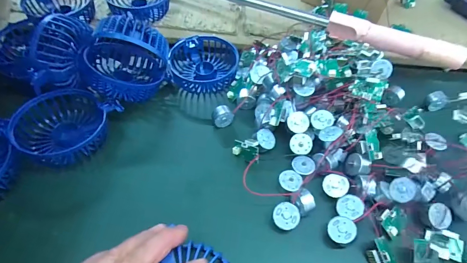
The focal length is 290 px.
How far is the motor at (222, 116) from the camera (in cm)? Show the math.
Endpoints: (223, 104), (223, 128)
True span ~ 2.7 cm
Span in pixels = 128 - 104 = 24 px
Depth = focal length * true span / span in pixels = 290 * 2.7 / 24 = 32.6 cm
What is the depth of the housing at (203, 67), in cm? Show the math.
Endpoints: (168, 64), (238, 64)
True span ~ 9.6 cm
Span in pixels = 238 - 168 = 70 px
Depth = focal length * true span / span in pixels = 290 * 9.6 / 70 = 39.8 cm
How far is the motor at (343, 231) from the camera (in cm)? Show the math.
Endpoints: (326, 231), (357, 231)
True span ~ 2.8 cm
Span in pixels = 357 - 326 = 31 px
Depth = focal length * true span / span in pixels = 290 * 2.8 / 31 = 26.2 cm
